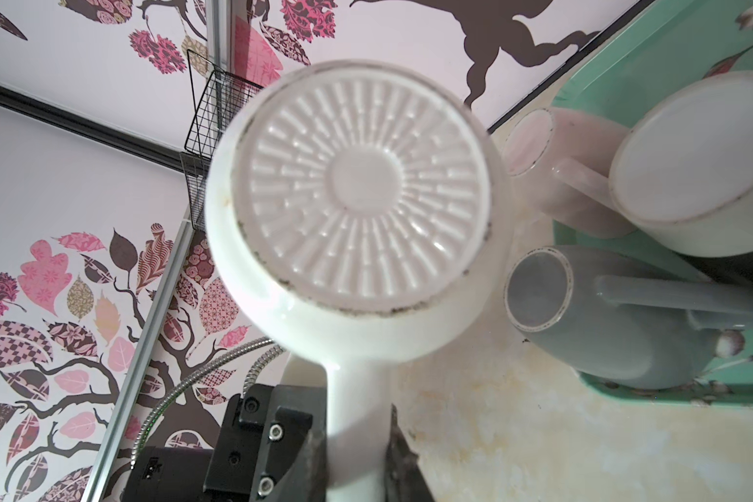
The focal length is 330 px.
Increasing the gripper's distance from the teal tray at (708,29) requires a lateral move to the left.
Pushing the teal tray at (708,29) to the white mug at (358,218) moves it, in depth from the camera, closer
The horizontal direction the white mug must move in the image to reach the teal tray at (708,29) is right.
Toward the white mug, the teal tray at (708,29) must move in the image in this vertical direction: down.
